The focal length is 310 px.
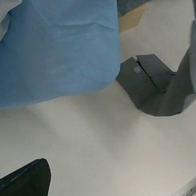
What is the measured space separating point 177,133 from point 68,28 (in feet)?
1.072

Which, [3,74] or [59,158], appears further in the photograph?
[59,158]

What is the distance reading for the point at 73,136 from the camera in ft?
1.574

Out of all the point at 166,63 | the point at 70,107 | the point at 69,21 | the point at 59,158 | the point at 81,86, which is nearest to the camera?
the point at 69,21

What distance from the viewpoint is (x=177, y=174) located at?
1.592ft

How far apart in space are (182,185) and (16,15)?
346 mm

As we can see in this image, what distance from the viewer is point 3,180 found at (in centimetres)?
11.8

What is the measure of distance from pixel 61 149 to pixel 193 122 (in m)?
0.246

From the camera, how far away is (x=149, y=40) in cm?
64.6

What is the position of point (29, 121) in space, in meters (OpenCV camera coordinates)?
(-0.099, 0.035, 0.476)

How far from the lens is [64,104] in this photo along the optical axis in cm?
50.8

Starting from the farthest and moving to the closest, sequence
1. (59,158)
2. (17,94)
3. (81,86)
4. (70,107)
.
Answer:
(70,107), (59,158), (17,94), (81,86)

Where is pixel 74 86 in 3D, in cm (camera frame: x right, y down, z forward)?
(-2.3, -1.1, 33.1)

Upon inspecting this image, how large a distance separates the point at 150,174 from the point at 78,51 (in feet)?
0.846

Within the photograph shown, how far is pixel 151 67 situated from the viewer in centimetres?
60.0

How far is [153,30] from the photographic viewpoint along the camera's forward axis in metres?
0.667

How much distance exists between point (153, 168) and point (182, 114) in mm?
133

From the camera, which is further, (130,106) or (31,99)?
(130,106)

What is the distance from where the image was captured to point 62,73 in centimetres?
31.4

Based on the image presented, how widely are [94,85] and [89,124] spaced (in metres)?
0.174

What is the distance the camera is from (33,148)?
45.4cm

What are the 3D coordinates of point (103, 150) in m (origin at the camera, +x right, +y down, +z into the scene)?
(0.009, 0.081, 0.478)

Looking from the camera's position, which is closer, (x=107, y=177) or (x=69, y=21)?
(x=69, y=21)
